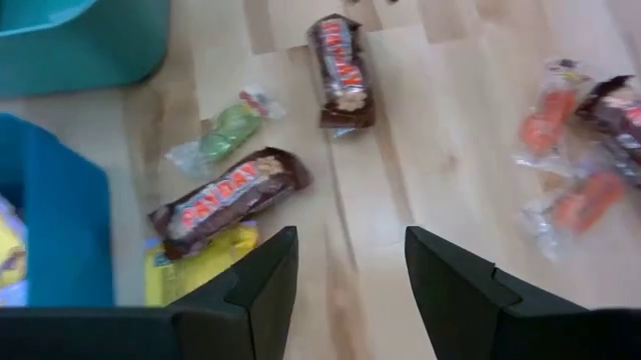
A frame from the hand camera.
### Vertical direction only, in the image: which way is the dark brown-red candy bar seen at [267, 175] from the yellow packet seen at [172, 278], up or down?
up

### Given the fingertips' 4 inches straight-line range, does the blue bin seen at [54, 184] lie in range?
nope

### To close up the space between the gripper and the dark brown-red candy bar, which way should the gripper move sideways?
left

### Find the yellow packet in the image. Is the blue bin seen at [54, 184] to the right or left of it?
left

